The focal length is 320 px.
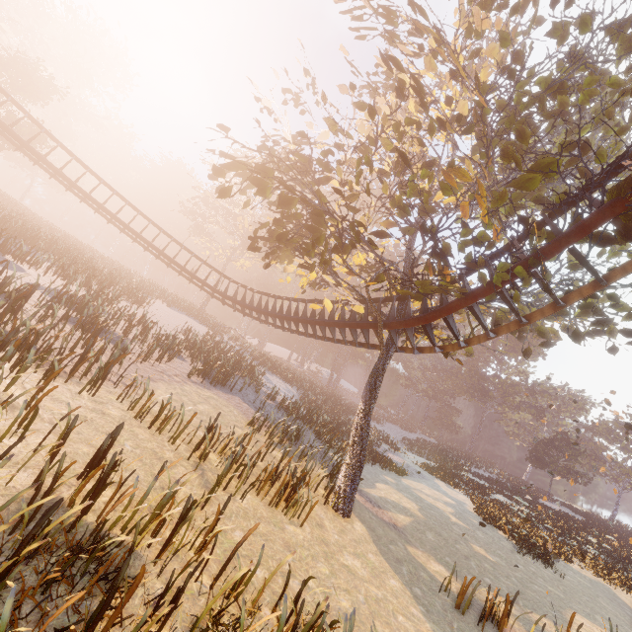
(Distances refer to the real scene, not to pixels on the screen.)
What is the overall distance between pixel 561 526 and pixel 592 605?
53.6ft

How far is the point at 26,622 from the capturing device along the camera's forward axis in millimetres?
3441

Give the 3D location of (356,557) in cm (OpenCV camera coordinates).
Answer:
(118, 694, 908)

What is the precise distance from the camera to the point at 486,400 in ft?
179

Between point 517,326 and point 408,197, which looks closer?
point 408,197

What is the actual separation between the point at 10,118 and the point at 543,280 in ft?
116

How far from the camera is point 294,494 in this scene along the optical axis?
885 centimetres

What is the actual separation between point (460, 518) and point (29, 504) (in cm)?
2049

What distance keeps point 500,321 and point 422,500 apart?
13370 mm

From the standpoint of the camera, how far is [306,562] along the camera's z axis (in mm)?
7465

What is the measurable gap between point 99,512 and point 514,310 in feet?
33.4

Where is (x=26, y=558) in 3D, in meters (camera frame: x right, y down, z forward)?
(-3.39, 2.84, 3.70)

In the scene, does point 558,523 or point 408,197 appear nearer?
point 408,197

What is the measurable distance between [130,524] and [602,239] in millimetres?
11342

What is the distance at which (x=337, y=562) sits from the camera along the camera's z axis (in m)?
8.24

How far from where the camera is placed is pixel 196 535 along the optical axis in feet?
20.1

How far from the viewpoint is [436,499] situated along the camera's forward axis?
20.2 metres

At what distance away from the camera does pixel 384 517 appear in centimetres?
1347

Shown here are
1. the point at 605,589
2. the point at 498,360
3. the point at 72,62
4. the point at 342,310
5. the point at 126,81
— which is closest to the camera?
the point at 342,310

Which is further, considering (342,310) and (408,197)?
(342,310)

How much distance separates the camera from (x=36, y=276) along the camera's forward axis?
15180 millimetres

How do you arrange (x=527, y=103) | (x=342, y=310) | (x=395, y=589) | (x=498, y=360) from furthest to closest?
(x=498, y=360)
(x=342, y=310)
(x=395, y=589)
(x=527, y=103)

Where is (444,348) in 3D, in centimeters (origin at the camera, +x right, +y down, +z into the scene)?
(442, 110, 1083)
